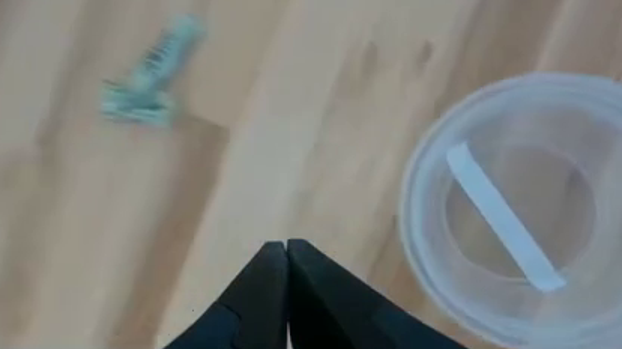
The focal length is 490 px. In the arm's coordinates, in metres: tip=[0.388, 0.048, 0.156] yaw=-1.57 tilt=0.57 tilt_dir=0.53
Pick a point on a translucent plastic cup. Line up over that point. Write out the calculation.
Translucent plastic cup: at (561, 202)
Spot straight below the gripper: (357, 251)
Offset right in the picture ≈ 0.094 m
Offset up in the picture ≈ 0.023 m
Picture right, in the arm's axes = (cos(yaw), sin(yaw)) = (cos(-1.57), sin(-1.57)) = (0.001, -1.000)
Picture up, in the arm's axes = (-sin(yaw), cos(yaw)) = (1.000, 0.001)
Move = offset right × picture right + offset up × picture up = 0.094 × (0.001, -1.000) + 0.023 × (1.000, 0.001) = (0.023, -0.094) m
Target = tip + move = (0.388, 0.048) + (0.023, -0.094) = (0.411, -0.046) m
Length of the move = √(0.023² + (-0.094)²) = 0.097 m
Lined up before moving (within 0.02 m)? 0.097 ≥ 0.02, so no
